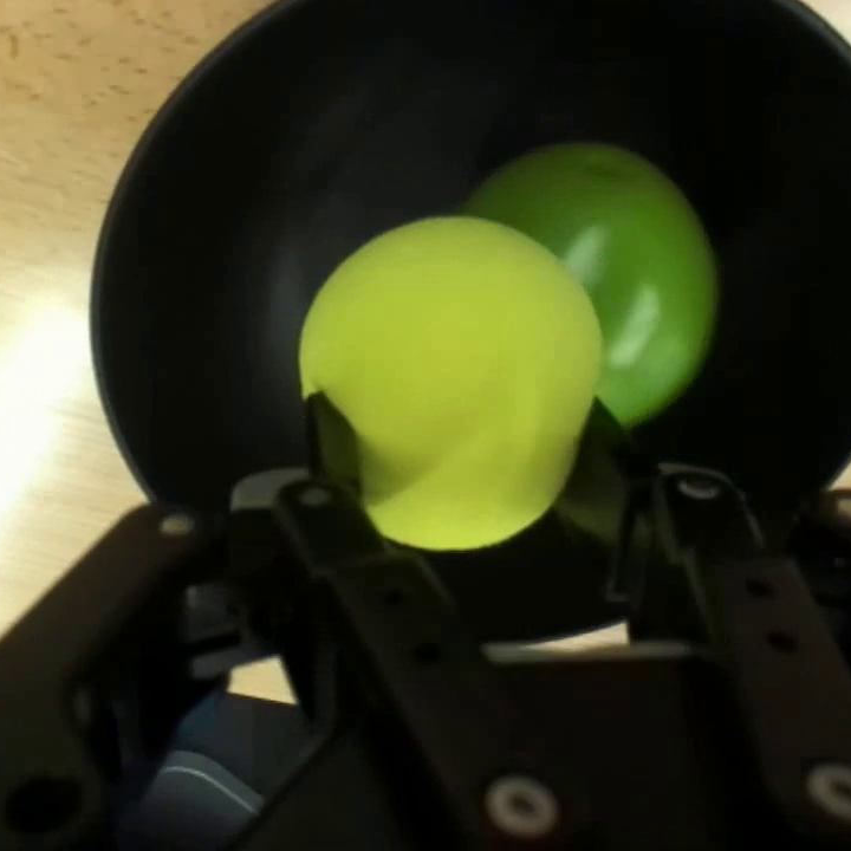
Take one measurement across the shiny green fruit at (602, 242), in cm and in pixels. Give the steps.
Actual size: about 6.1 cm
Opposite edges: (536, 151), (698, 373)
Size in pixels = sqrt((698 - 536)^2 + (373 - 151)^2) = 275 px
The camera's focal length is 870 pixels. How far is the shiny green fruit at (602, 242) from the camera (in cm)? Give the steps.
Distance = focal length * actual size / size in pixels = 870 * 6.1 / 275 = 19.3 cm
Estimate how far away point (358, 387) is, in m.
0.155
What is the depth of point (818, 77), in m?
0.172
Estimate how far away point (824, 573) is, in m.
0.117
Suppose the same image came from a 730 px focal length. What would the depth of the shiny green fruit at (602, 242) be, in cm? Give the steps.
Distance = focal length * actual size / size in pixels = 730 * 6.1 / 275 = 16.2 cm
